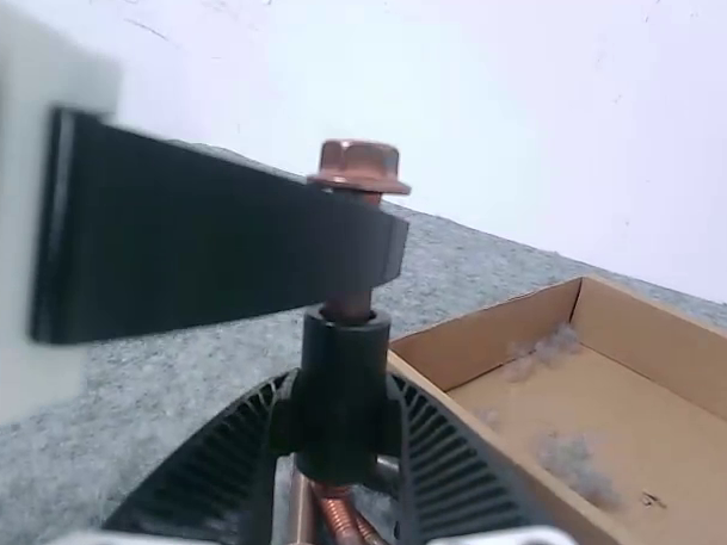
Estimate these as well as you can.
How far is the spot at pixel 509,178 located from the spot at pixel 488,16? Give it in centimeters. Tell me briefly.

13.9 cm

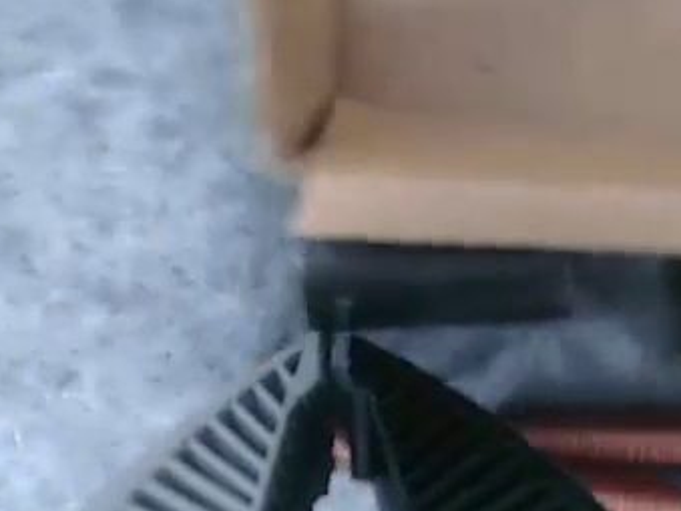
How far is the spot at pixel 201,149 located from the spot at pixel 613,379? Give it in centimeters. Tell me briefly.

7.1 cm

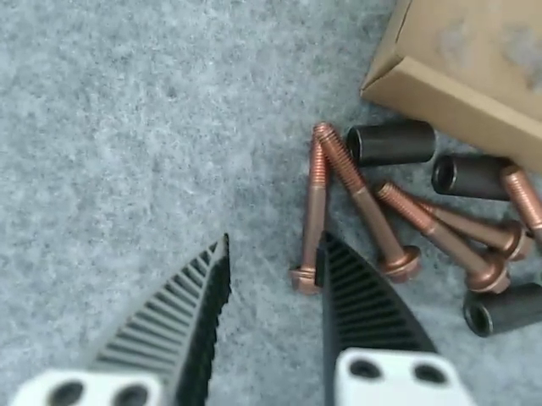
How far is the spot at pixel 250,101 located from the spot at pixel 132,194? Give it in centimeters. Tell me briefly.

6.6 cm

